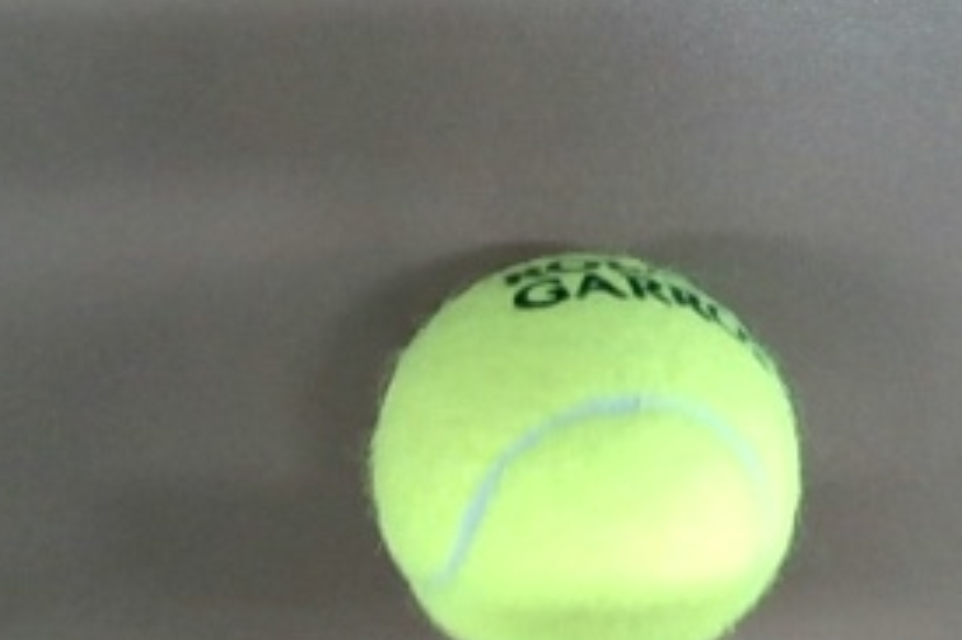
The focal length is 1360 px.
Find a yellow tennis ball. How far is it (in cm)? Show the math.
Pixel: (585, 445)
Endpoints: (433, 318), (738, 622)
Apparent size = sqrt((738 - 433)^2 + (622 - 318)^2) = 431 px
True size: about 6.5 cm
Distance = focal length * true size / apparent size = 1360 * 6.5 / 431 = 20.5 cm
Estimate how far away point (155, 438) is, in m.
0.248
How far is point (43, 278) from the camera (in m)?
0.241
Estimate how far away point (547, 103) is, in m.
0.235
